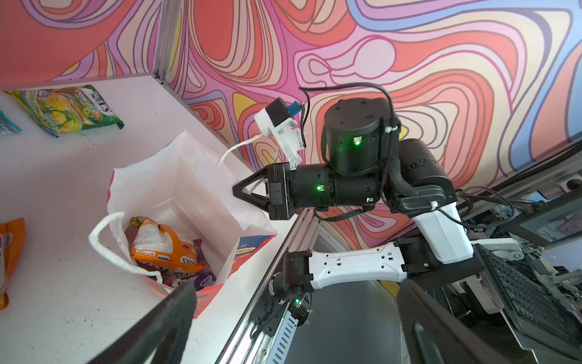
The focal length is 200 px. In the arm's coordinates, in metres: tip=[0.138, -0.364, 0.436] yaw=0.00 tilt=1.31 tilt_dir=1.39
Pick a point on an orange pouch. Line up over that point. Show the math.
Orange pouch: at (164, 245)
Going straight down, the gripper lands: below the image
Gap right in the image ≈ -0.057 m
Gap up in the image ≈ 0.147 m
Image right, in the arm's axes = (cos(yaw), sin(yaw)) = (cos(0.00), sin(0.00)) = (1.000, 0.000)
Image up, in the arm's axes = (-sin(yaw), cos(yaw)) = (0.000, 1.000)
Move = gap right × image right + gap up × image up = -0.057 × (1.000, 0.000) + 0.147 × (0.000, 1.000) = (-0.057, 0.147) m
New position = tip + move = (0.138, -0.364) + (-0.057, 0.147) = (0.081, -0.217) m
Distance to move = √((-0.057)² + 0.147²) = 0.158 m
Lined up already (within 0.02 m)? 0.158 ≥ 0.02, so no
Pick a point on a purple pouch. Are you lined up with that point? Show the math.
Purple pouch: at (203, 278)
Going straight down, the gripper lands: below the image
Gap right in the image ≈ 0.028 m
Gap up in the image ≈ 0.123 m
Image right, in the arm's axes = (cos(yaw), sin(yaw)) = (cos(0.00), sin(0.00)) = (1.000, 0.000)
Image up, in the arm's axes = (-sin(yaw), cos(yaw)) = (0.000, 1.000)
Move = gap right × image right + gap up × image up = 0.028 × (1.000, 0.000) + 0.123 × (0.000, 1.000) = (0.028, 0.123) m
New position = tip + move = (0.138, -0.364) + (0.028, 0.123) = (0.166, -0.241) m
Distance to move = √(0.028² + 0.123²) = 0.126 m
Lined up (within 0.02 m)? 0.126 ≥ 0.02, so no
